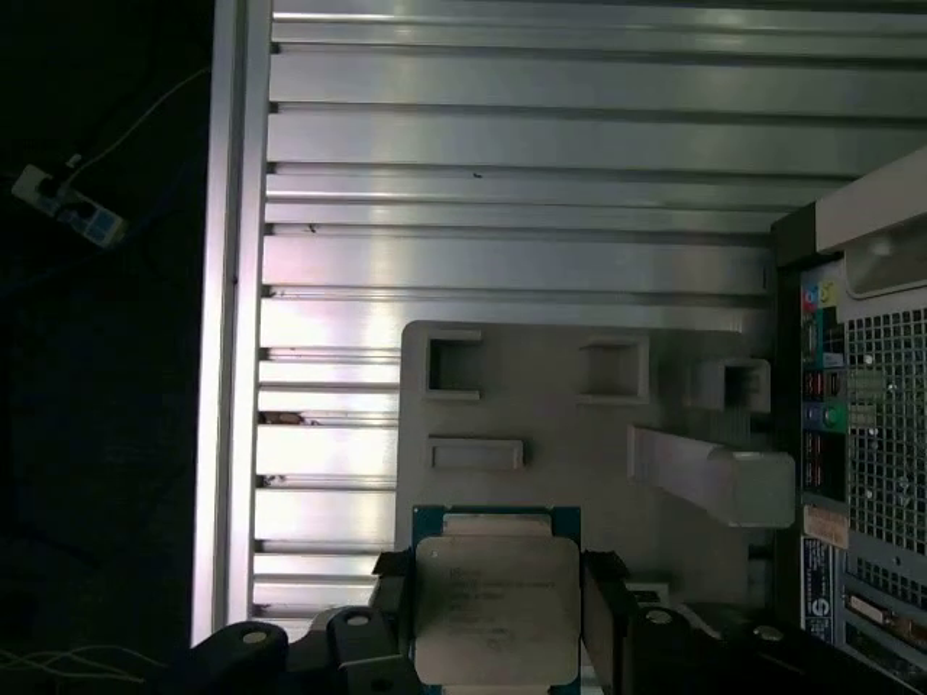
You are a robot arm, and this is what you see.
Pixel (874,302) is 7.6 centimetres above the table.
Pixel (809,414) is 2.1 centimetres above the table.
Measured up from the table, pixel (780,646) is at 25.7 centimetres.
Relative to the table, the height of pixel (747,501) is 14.2 centimetres.
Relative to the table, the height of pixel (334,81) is 0.0 centimetres.
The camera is 35.8 centimetres above the table.
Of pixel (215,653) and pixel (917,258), pixel (917,258) is lower.
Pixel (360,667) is 26.5 centimetres above the table.
